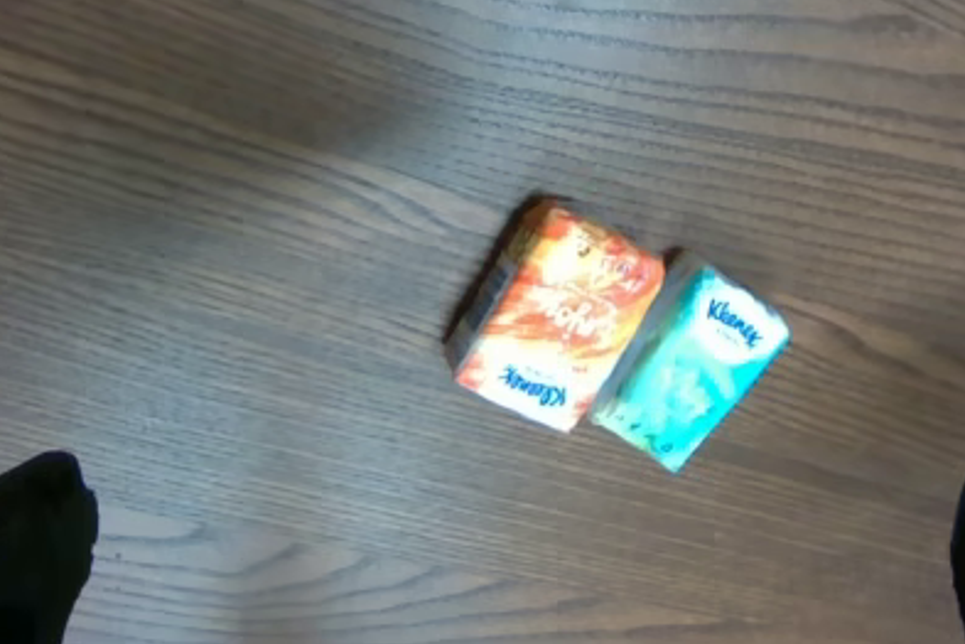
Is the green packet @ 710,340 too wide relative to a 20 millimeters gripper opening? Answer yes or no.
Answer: yes
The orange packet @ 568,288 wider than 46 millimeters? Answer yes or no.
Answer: yes
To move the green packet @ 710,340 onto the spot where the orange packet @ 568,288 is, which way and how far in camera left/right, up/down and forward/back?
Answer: left: 55 millimeters, up: 21 millimeters, back: 15 millimeters
